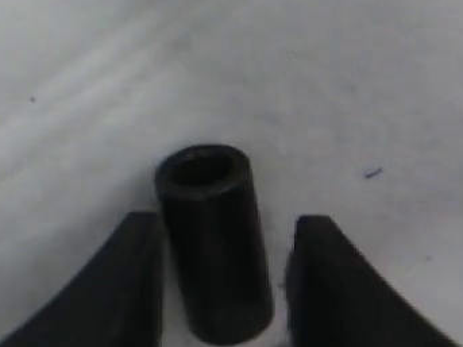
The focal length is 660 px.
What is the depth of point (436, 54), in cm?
13.4
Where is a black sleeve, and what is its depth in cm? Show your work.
Position in the image: (216, 241)
Edges: (195, 146), (243, 342)
Size in pixels = sqrt((243 - 195)^2 + (342 - 146)^2) = 202 px
Physical size: about 3.8 cm
Depth = focal length * physical size / size in pixels = 660 * 3.8 / 202 = 12.4 cm
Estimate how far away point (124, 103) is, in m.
0.12
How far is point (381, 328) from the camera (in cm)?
8.0
